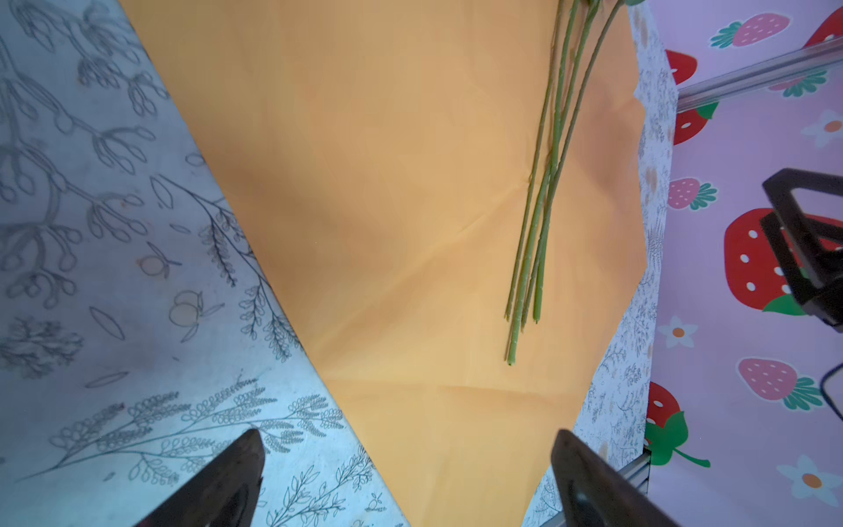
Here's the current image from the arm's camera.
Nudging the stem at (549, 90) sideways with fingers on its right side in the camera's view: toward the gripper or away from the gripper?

Toward the gripper.

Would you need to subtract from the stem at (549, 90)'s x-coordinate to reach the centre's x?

Yes.

